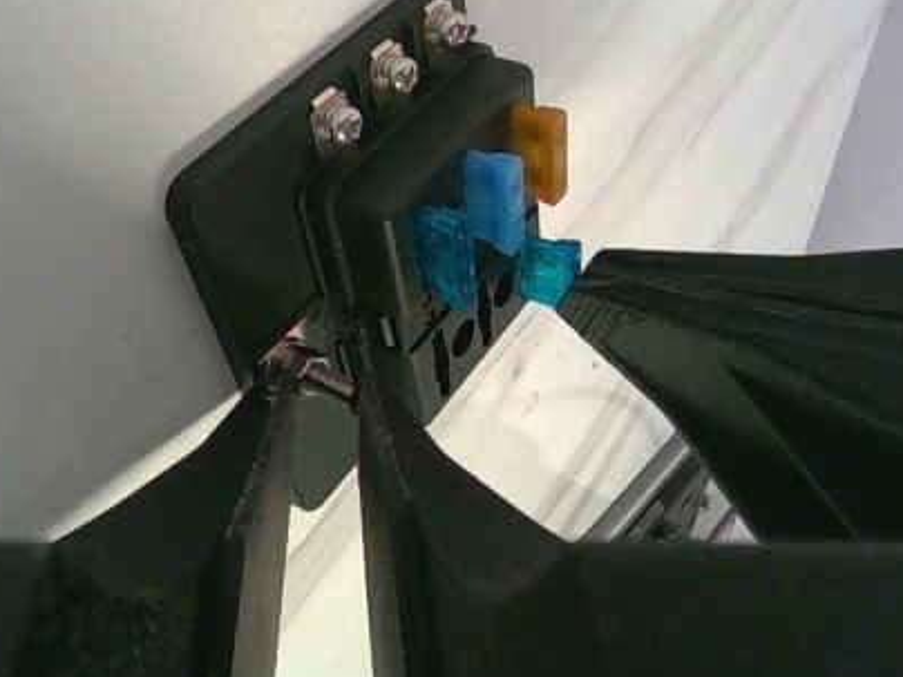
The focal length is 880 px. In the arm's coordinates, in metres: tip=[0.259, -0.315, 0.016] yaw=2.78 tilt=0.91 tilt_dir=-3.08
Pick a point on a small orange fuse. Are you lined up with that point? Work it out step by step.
Small orange fuse: at (539, 128)
Spot straight below the gripper: (266, 372)
Error right in the picture ≈ 0.049 m
Error up in the picture ≈ 0.035 m
Picture right, in the arm's axes = (cos(yaw), sin(yaw)) = (cos(2.78), sin(2.78)) = (-0.935, 0.354)
Picture up, in the arm's axes = (-sin(yaw), cos(yaw)) = (-0.354, -0.935)
Move = error right × picture right + error up × picture up = 0.049 × (-0.935, 0.354) + 0.035 × (-0.354, -0.935) = (-0.058, -0.015) m
Target = tip + move = (0.259, -0.315) + (-0.058, -0.015) = (0.201, -0.330) m
Distance to move = √((-0.058)² + (-0.015)²) = 0.060 m
Lined up (within 0.02 m)? 0.060 ≥ 0.02, so no
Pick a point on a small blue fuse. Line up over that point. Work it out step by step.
Small blue fuse: at (550, 269)
Spot straight below the gripper: (266, 372)
Error right in the picture ≈ 0.057 m
Error up in the picture ≈ 0.004 m
Picture right, in the arm's axes = (cos(yaw), sin(yaw)) = (cos(2.78), sin(2.78)) = (-0.935, 0.354)
Picture up, in the arm's axes = (-sin(yaw), cos(yaw)) = (-0.354, -0.935)
Move = error right × picture right + error up × picture up = 0.057 × (-0.935, 0.354) + 0.004 × (-0.354, -0.935) = (-0.055, 0.016) m
Target = tip + move = (0.259, -0.315) + (-0.055, 0.016) = (0.204, -0.299) m
Distance to move = √((-0.055)² + 0.016²) = 0.057 m
Lined up before moving (within 0.02 m)? 0.057 ≥ 0.02, so no
